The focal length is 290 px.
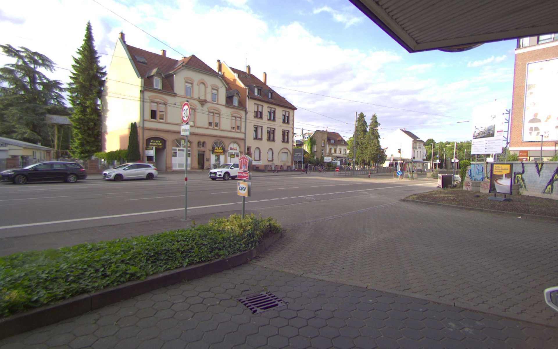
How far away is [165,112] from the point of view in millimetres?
34731

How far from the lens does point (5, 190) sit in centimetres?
1381

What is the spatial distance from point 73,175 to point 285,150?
35.8 m

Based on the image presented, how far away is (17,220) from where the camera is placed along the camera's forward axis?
7926 mm

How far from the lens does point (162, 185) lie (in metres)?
17.9

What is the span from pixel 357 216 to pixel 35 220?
30.6 feet

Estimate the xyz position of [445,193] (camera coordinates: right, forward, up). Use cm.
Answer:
(788, 1372, -79)

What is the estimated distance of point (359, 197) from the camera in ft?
49.3

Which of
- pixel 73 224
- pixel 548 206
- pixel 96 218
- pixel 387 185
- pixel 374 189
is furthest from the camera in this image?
pixel 387 185

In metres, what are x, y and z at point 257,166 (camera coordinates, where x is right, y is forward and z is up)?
(-3.94, 47.37, 1.65)

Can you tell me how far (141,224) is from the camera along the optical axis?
740 centimetres

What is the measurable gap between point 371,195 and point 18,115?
73223mm

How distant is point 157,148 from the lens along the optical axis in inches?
1434

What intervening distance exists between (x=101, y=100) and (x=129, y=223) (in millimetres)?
39780

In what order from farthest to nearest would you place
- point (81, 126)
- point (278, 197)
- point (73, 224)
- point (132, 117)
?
point (81, 126), point (132, 117), point (278, 197), point (73, 224)

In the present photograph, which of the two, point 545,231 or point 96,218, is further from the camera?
point 96,218

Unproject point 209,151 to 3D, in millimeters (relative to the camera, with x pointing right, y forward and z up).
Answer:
(-10024, 39804, 3325)

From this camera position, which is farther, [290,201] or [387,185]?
[387,185]

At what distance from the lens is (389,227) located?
7.66 m

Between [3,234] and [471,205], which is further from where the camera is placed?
[471,205]

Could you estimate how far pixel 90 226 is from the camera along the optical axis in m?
7.13

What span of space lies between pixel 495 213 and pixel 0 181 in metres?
27.7

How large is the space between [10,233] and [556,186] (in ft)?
68.2
